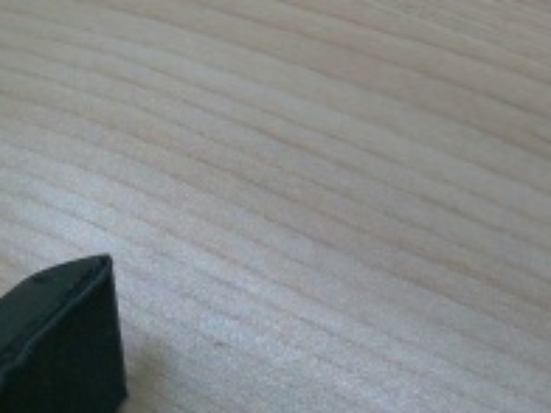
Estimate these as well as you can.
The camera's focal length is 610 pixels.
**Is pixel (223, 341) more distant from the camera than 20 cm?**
No.

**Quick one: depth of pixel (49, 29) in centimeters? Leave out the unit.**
14.4

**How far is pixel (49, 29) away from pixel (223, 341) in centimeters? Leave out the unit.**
8.5

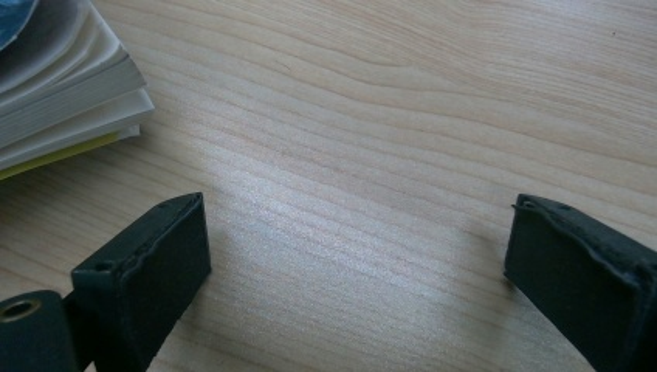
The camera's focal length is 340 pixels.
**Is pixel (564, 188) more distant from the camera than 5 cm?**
Yes.

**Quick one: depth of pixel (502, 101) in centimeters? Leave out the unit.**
12.4

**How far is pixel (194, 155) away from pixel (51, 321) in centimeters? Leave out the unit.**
7.0

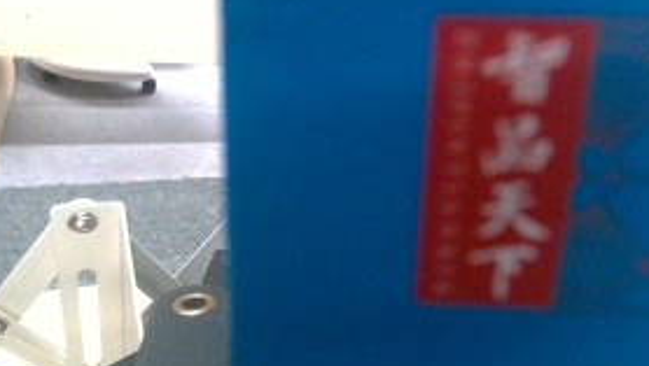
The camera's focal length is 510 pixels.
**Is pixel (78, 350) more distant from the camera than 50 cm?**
No.

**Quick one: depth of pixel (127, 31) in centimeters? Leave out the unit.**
128.6

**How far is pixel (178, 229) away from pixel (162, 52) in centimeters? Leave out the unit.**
47.5

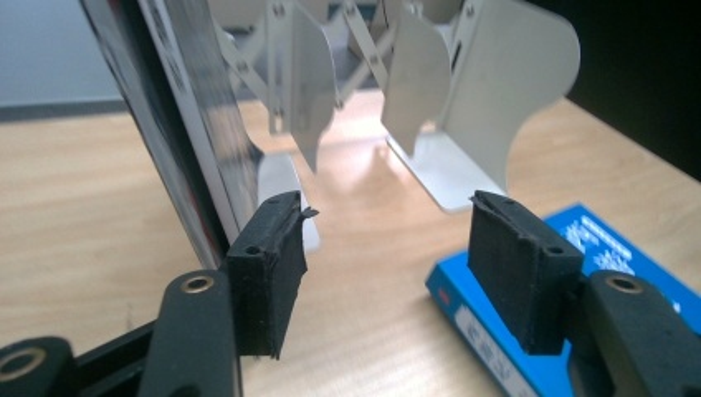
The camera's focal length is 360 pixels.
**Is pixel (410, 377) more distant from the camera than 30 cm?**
No.

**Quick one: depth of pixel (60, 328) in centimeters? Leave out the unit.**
23.7

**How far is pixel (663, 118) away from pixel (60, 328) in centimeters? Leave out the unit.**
146.2

